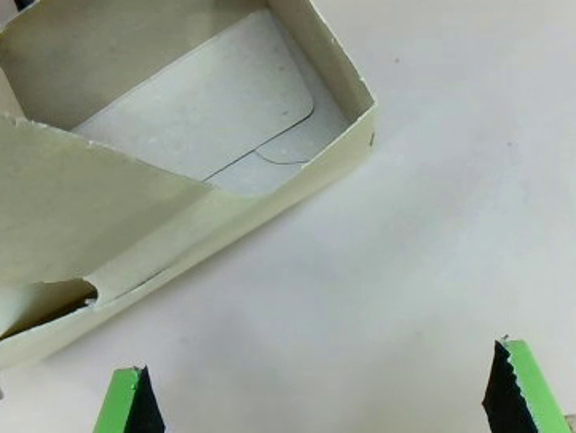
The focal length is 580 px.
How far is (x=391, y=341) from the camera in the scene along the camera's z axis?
23.4cm

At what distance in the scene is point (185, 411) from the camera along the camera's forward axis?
0.24 m

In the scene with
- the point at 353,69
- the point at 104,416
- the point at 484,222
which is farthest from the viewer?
the point at 484,222

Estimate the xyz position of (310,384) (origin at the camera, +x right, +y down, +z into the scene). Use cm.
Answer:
(0.9, 7.1, 23.7)

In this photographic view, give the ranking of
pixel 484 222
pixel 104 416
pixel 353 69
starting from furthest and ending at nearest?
pixel 484 222 > pixel 353 69 > pixel 104 416

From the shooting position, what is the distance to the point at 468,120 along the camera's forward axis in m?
0.24

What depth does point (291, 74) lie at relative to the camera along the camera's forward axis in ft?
0.81

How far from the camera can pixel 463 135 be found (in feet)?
0.77

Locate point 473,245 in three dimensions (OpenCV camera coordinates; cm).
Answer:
(7.7, 1.2, 23.2)

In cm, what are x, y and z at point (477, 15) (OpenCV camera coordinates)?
(8.4, -9.0, 23.8)

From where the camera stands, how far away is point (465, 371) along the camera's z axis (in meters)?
0.23

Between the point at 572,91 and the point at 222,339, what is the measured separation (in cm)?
18.8

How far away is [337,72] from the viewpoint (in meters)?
0.19

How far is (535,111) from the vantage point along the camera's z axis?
0.761 ft

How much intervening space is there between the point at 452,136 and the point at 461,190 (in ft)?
0.08

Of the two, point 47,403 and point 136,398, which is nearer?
point 136,398

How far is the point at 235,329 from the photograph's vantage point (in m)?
0.24

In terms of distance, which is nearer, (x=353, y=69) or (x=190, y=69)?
(x=353, y=69)

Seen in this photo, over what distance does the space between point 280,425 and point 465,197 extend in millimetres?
125

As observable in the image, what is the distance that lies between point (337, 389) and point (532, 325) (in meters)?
0.09

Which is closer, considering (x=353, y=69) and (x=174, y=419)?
(x=353, y=69)

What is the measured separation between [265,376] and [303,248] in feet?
0.19

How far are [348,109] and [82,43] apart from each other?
0.357 feet
